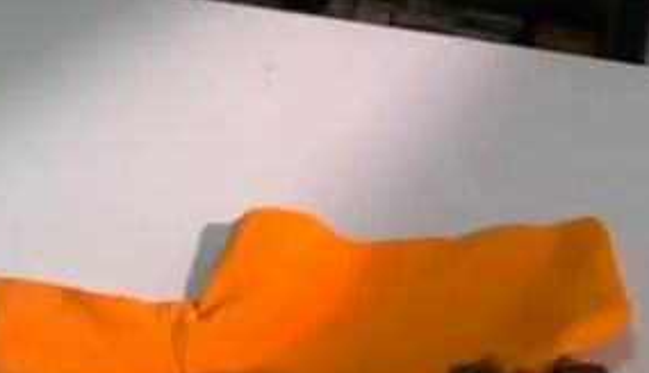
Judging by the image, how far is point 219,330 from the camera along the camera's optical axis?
9.92 inches

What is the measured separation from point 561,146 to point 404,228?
8.5 centimetres

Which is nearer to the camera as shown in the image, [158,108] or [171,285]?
[171,285]

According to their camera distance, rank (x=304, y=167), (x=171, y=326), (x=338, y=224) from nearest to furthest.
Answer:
(x=171, y=326), (x=338, y=224), (x=304, y=167)

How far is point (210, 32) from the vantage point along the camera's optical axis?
45.5 cm

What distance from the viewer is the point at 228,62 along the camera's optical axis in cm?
42.2

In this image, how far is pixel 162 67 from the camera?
1.396ft

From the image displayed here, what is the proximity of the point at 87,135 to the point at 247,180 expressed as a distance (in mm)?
93

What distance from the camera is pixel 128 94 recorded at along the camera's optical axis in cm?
40.5

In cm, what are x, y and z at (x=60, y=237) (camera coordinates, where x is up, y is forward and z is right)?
(-2.0, 31.5, -9.8)

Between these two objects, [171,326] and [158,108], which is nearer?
[171,326]

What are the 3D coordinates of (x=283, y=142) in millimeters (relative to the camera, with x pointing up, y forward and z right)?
(20, 349, -16)

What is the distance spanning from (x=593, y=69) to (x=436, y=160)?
0.112 m

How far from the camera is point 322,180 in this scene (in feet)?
1.050

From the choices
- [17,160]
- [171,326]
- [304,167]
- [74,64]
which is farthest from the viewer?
[74,64]

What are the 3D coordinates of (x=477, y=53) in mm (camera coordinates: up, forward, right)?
(72, 396, 83)

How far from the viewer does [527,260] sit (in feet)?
0.812

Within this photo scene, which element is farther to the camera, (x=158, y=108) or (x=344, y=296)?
(x=158, y=108)

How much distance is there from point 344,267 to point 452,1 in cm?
158.3

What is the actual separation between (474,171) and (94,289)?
151 mm

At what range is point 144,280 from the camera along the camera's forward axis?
0.937 ft

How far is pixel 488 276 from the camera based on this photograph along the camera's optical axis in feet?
0.841

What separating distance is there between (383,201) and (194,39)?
197 millimetres
